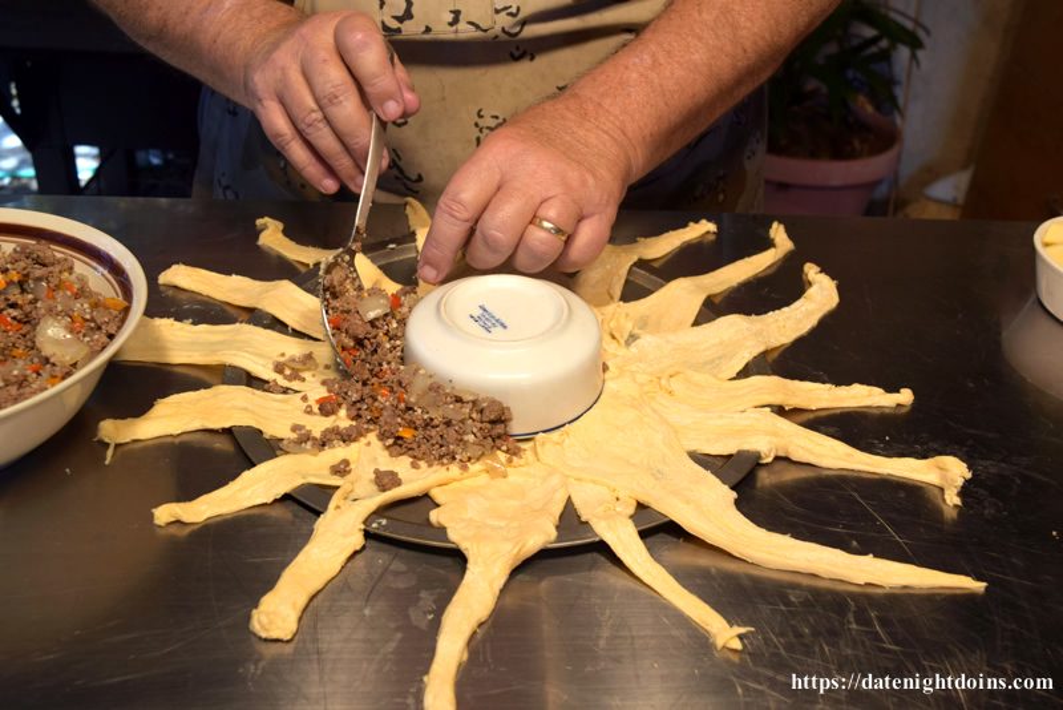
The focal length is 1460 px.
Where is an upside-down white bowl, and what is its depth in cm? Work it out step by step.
Pixel: (512, 346)
Edge pixels: (413, 309), (602, 380)
Apparent size = √((602 - 413)² + (380 - 309)²) = 202 px
Actual size ≈ 13.9 cm
Distance = focal length × actual size / apparent size = 1460 × 13.9 / 202 = 100.5 cm
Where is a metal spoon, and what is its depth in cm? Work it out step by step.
Pixel: (355, 232)
Edge pixels: (336, 359), (379, 120)
Apparent size = √((379 - 336)² + (359 - 120)²) = 243 px
Actual size ≈ 18.2 cm
Distance = focal length × actual size / apparent size = 1460 × 18.2 / 243 = 109.3 cm
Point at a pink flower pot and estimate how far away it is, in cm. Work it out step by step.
Pixel: (825, 182)
Edge pixels: (764, 193), (896, 168)
Apparent size = √((896 - 764)² + (193 - 168)²) = 134 px
Actual size ≈ 17.6 cm
Distance = focal length × actual size / apparent size = 1460 × 17.6 / 134 = 191.8 cm
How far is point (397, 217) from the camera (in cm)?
128.6
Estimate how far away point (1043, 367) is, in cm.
112.2
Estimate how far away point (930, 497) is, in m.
0.99
